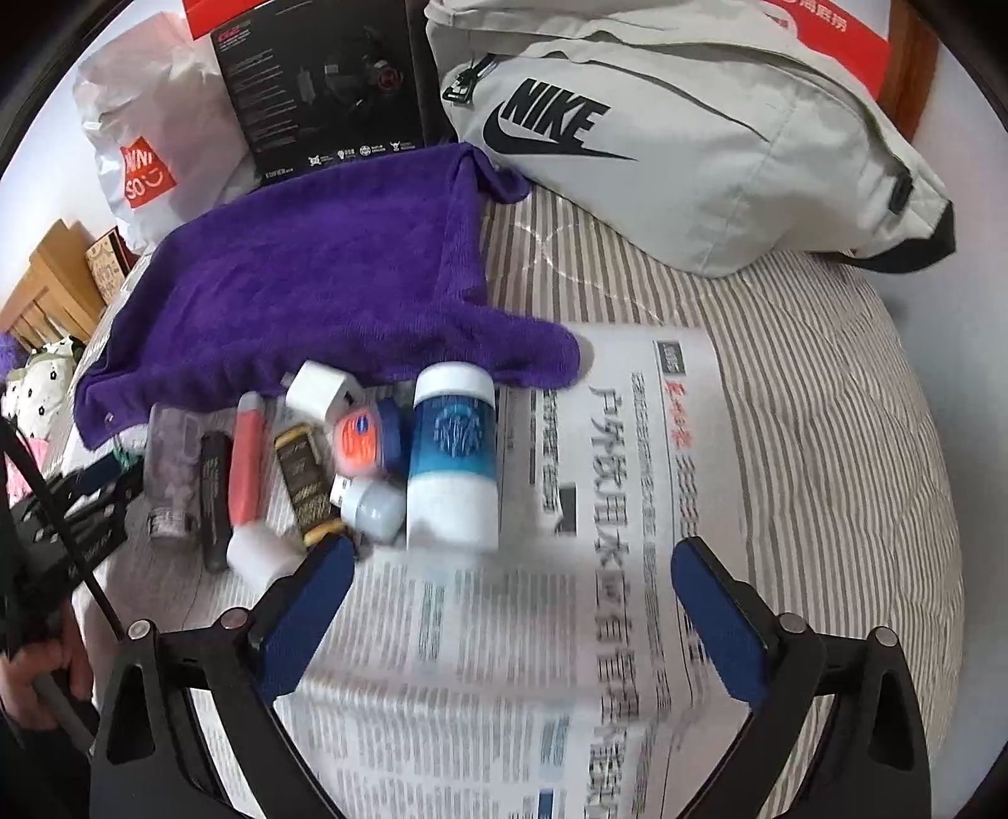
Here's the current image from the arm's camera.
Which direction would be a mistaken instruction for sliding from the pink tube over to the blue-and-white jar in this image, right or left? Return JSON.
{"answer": "left"}
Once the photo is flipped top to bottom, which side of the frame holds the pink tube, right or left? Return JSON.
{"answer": "left"}
